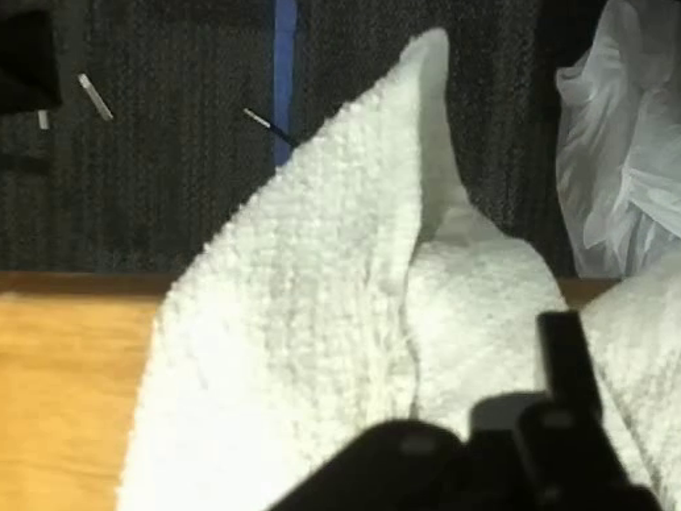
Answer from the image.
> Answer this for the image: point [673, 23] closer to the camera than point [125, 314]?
No.
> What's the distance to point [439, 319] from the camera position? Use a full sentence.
Point [439, 319] lies at roughly 20.3 centimeters from the camera.
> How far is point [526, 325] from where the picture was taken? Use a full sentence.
Point [526, 325] lies at roughly 20.2 centimeters from the camera.
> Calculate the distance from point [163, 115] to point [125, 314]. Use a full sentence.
The straight-line distance between point [163, 115] and point [125, 314] is 103.5 centimeters.
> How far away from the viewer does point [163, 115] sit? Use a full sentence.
From where the picture was taken, point [163, 115] is about 124.1 centimeters away.
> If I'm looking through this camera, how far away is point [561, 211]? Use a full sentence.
Relative to the camera, point [561, 211] sits at a depth of 109.6 centimeters.
